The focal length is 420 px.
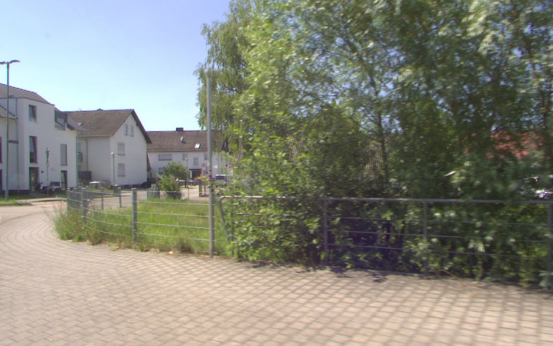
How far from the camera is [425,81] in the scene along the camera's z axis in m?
5.20

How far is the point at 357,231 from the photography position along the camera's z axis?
6657 mm

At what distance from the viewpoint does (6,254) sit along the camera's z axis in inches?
309

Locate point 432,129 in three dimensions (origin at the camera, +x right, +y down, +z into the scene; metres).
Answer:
(2.47, -0.66, 6.51)

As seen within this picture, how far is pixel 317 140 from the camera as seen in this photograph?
773 centimetres

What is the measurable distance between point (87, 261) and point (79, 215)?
3379 millimetres

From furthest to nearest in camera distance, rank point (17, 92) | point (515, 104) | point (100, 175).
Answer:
point (100, 175) → point (17, 92) → point (515, 104)

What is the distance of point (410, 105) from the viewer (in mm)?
5799

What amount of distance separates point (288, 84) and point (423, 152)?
235 centimetres

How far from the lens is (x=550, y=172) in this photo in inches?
212

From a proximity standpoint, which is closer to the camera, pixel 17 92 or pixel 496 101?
pixel 496 101

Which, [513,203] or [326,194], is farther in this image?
[326,194]

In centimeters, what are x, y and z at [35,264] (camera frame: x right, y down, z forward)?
(-391, 144, 683)

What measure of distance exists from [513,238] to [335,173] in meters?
2.50

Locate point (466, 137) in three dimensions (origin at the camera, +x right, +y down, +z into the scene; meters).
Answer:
(2.70, -0.47, 5.81)

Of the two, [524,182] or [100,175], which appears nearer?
[524,182]

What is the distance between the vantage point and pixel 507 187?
528cm

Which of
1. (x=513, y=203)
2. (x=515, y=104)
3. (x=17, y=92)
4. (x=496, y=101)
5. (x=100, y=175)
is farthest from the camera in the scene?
(x=100, y=175)

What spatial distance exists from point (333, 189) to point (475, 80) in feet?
8.10

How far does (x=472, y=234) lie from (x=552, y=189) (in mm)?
1085

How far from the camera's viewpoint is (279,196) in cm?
634

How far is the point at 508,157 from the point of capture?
5.64 meters

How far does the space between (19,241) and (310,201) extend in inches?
278
